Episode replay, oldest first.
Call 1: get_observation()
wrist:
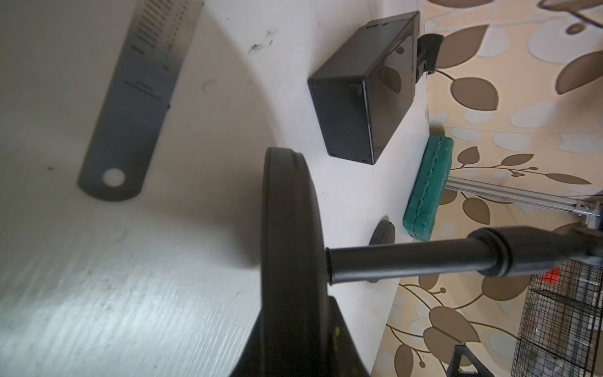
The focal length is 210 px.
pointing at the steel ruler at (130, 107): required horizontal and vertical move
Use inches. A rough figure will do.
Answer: left: 3, up: 3
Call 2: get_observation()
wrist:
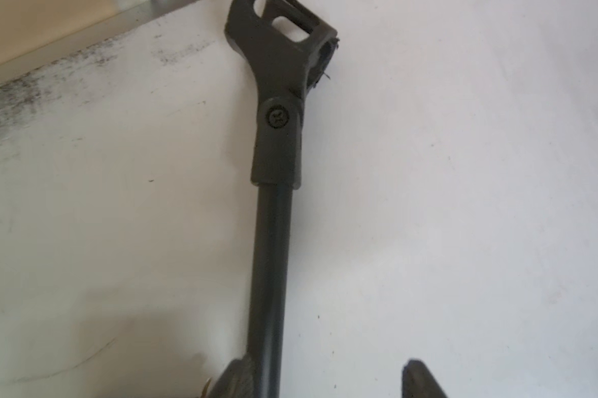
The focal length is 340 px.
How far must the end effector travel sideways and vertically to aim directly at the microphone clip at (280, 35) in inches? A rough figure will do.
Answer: left: 1, up: 3
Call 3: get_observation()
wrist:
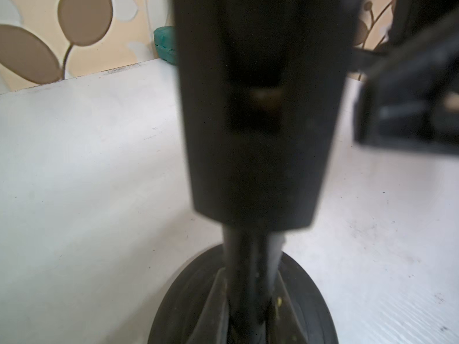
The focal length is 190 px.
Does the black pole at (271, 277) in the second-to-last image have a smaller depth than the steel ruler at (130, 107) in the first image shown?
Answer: nope
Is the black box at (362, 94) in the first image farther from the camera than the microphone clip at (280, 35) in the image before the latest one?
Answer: nope
